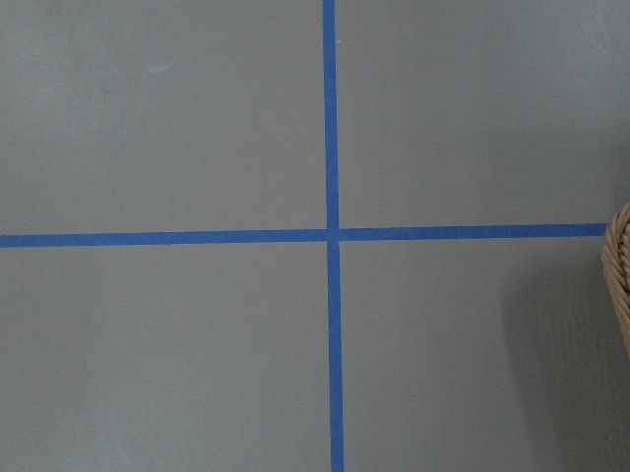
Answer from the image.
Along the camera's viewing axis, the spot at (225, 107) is 38 cm out.
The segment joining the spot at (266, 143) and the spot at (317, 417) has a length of 23 cm.
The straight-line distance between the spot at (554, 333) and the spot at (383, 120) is 22 cm.
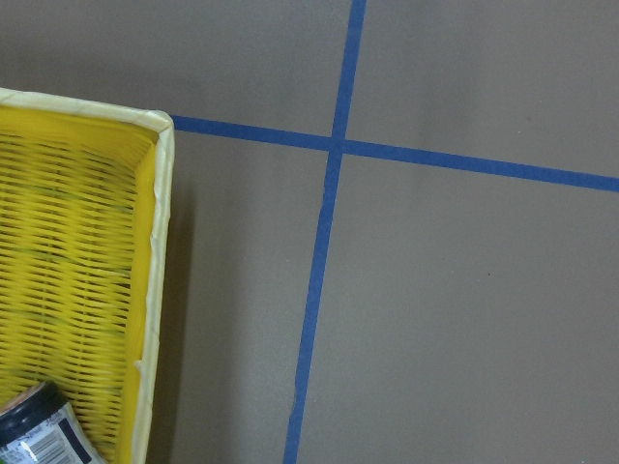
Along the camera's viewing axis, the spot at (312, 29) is 31 cm out.
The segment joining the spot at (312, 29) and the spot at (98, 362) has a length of 28 cm.
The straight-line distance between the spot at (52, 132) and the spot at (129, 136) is 6 cm.
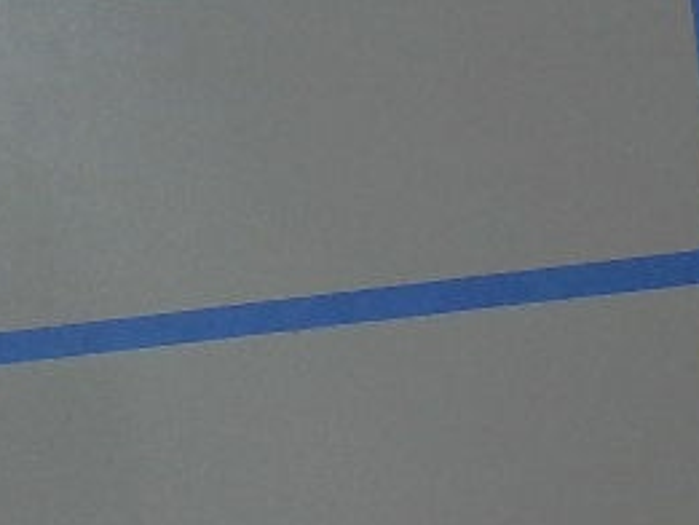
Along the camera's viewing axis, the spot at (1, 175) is 42 cm out.
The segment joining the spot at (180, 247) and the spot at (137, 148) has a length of 4 cm.
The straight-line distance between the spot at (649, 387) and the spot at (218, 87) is 17 cm.
